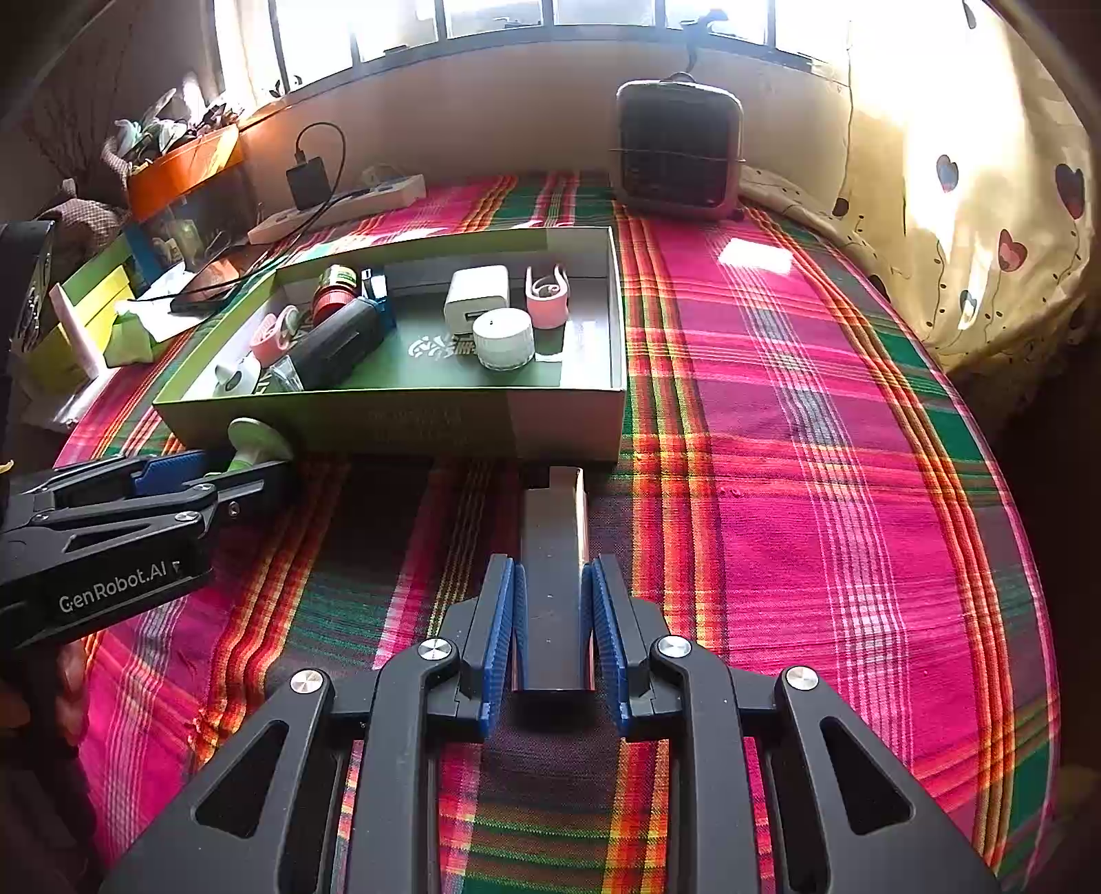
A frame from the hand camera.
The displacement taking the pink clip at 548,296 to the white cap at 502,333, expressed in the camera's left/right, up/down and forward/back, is 2.0 centimetres to the left, 3.1 centimetres down and 3.4 centimetres back.
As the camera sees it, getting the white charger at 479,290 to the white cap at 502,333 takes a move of 1.5 centimetres to the right, 3.1 centimetres down and 2.3 centimetres back.
